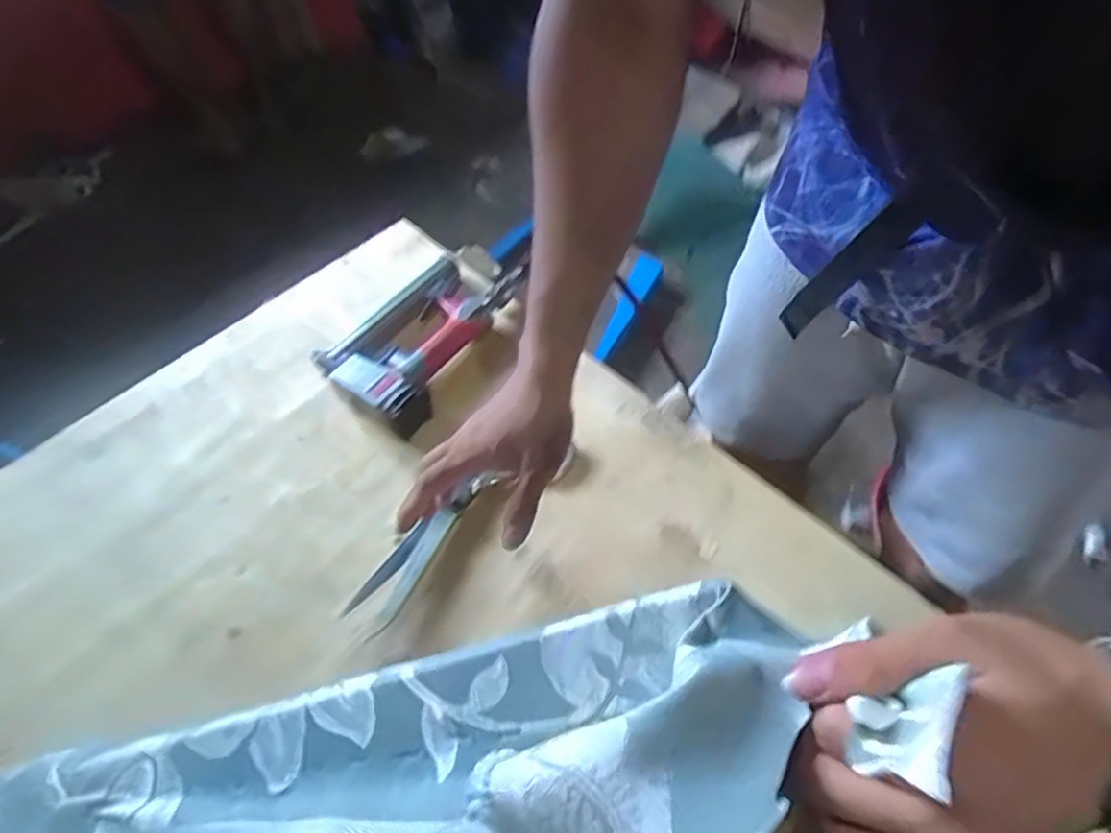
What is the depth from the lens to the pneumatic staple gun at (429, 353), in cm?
68.0
